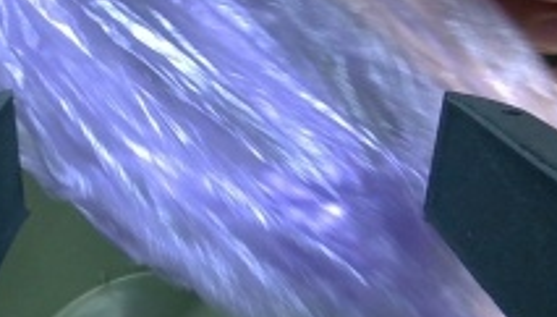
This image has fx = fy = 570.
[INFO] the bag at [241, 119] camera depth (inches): 5
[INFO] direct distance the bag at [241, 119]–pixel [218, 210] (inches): 1
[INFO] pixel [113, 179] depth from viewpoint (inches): 5
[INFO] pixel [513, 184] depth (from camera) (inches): 3
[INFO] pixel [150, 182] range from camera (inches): 5
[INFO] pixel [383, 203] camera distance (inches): 5
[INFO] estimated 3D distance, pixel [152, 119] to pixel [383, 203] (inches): 2
